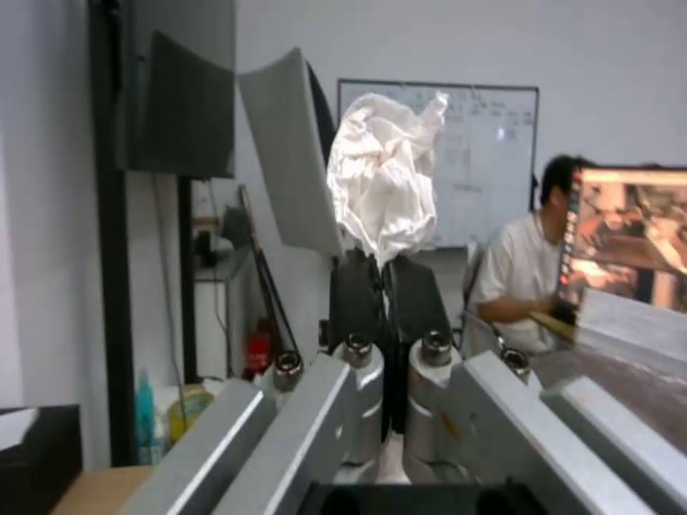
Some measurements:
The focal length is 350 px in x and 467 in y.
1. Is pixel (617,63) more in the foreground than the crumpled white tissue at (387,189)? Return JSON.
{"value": false}
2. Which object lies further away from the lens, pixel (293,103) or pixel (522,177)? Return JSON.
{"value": "pixel (522,177)"}
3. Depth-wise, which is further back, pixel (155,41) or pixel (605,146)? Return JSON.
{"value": "pixel (605,146)"}
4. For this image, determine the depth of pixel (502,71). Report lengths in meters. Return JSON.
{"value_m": 2.80}
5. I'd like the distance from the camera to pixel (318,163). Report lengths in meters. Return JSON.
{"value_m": 1.49}
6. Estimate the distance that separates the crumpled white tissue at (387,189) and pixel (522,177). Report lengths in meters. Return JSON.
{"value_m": 3.20}
